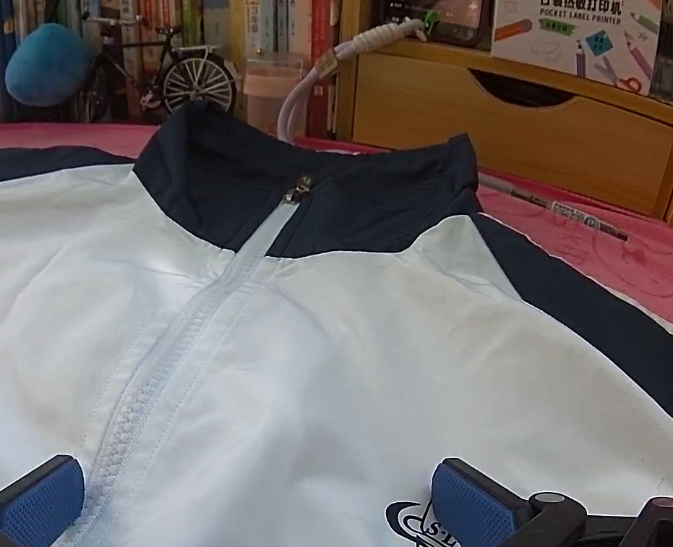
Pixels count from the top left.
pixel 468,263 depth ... 9.1 inches
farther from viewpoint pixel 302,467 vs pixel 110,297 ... pixel 110,297
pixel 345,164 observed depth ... 13.0 inches
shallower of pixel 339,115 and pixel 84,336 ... pixel 84,336
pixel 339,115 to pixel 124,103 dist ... 7.9 inches
